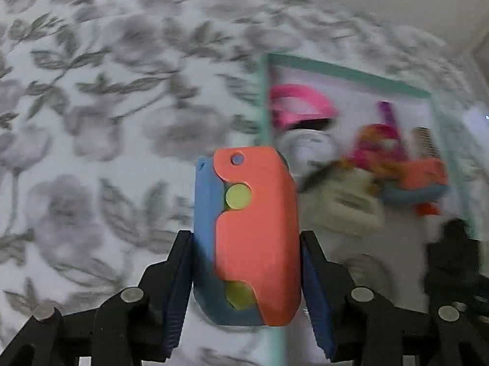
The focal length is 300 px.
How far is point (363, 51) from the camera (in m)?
0.375
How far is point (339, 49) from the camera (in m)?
0.361
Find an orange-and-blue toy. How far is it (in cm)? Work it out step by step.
Location: (245, 215)
Edge pixels: (193, 236), (298, 236)
Size in the image = 298 - 193 = 105 px
Real size ≈ 3.9 cm
Depth = focal length · real size / size in the image = 300 · 3.9 / 105 = 11.1 cm
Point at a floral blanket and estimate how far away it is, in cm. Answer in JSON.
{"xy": [37, 116], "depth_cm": 22.8}
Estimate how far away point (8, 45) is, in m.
0.255
